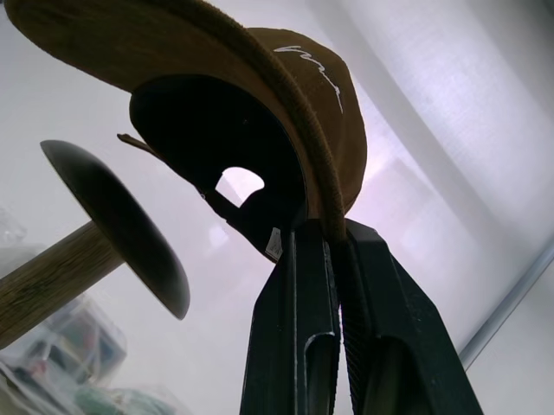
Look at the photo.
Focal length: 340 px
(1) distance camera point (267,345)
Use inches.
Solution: 2.4 in
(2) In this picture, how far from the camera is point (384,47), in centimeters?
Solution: 74.3 cm
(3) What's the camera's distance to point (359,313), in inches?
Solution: 2.6 in
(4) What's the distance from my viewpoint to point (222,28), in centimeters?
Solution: 7.0 cm
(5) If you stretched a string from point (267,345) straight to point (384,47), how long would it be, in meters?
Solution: 0.816 m
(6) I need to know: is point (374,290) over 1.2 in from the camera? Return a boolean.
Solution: True
